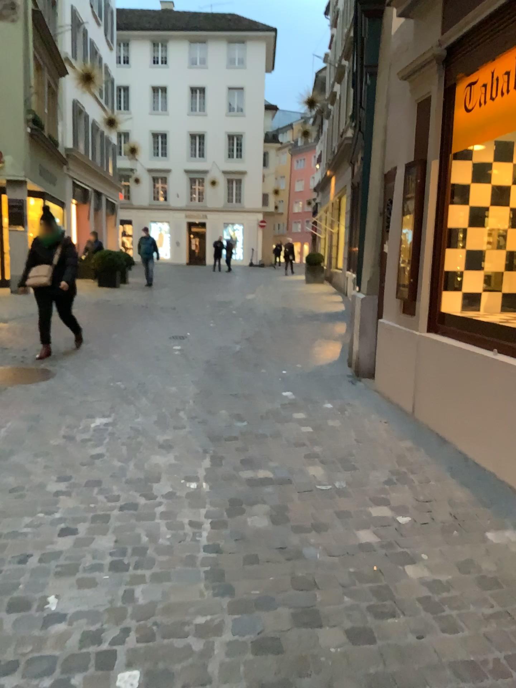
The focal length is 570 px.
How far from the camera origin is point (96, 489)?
2.89m

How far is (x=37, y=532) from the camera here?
2.48 metres

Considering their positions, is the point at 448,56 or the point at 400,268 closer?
the point at 448,56

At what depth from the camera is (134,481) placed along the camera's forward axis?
2.99m

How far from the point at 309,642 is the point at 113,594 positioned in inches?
28.5

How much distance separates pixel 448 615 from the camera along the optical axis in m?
1.94

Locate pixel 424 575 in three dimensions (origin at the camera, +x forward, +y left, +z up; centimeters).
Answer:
(216, -63, -90)

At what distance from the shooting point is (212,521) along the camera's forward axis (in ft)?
8.45

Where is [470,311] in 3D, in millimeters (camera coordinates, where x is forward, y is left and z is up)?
(4035, -1506, 174)

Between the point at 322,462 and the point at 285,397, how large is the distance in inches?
47.6

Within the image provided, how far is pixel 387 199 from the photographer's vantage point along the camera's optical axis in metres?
4.73

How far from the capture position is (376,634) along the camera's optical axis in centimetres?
185

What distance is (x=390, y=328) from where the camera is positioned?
4586 millimetres

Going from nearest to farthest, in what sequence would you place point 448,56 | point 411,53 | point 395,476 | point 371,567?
1. point 371,567
2. point 395,476
3. point 448,56
4. point 411,53

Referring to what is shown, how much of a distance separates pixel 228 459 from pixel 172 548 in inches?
37.6

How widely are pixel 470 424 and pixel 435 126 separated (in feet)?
6.69

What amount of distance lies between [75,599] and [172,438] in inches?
63.1

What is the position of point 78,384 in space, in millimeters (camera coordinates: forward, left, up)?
(4770, 1494, -400)

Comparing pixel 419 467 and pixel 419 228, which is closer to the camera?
pixel 419 467

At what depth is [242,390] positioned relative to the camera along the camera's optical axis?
4609 millimetres

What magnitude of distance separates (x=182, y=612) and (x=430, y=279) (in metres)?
2.83

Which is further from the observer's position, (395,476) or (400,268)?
(400,268)

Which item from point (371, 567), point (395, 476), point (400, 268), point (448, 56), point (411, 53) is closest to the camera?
point (371, 567)
